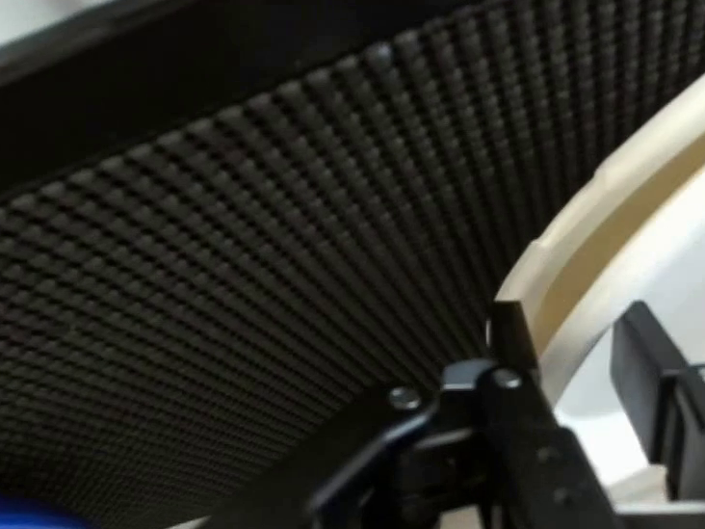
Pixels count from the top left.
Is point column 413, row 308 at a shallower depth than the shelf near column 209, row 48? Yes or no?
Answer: No
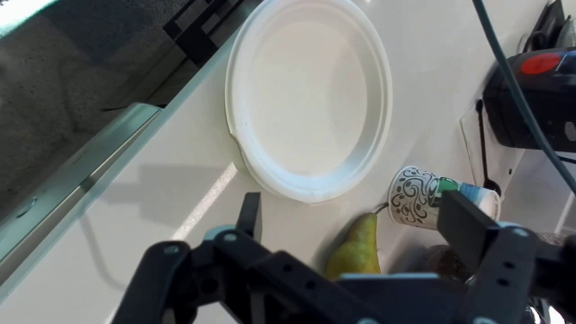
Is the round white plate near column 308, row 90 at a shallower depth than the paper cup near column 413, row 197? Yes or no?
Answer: Yes
